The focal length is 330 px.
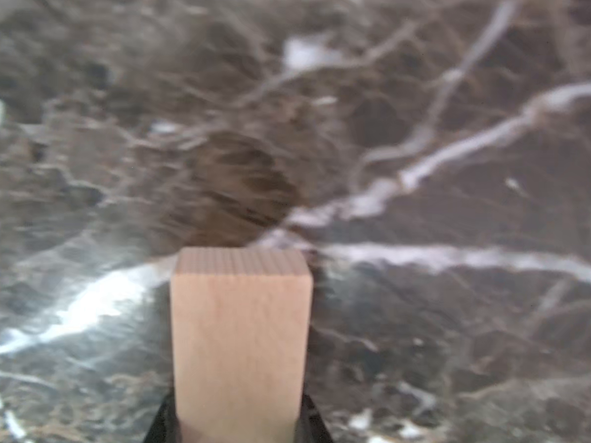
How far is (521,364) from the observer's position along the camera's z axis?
0.105 meters

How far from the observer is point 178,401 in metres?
0.074

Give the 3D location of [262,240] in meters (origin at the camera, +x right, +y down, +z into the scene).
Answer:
(-0.008, 0.004, 0.080)

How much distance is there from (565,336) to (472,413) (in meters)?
0.031

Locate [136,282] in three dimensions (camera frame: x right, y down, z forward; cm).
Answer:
(-4.0, 1.4, 7.8)

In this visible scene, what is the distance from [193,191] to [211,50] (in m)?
0.028

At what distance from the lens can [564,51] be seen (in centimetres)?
7.9

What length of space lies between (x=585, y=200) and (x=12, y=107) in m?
0.130

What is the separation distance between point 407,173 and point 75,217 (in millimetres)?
77

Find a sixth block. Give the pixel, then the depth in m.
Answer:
[240, 329], 0.073 m

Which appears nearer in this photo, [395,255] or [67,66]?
[67,66]

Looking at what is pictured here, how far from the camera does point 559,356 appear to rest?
106mm

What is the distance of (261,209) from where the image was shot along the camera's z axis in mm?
78

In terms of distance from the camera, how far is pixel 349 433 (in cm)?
10.4

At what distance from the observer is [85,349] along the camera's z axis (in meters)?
0.081

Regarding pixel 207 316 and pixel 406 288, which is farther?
pixel 406 288

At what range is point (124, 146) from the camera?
0.068 metres
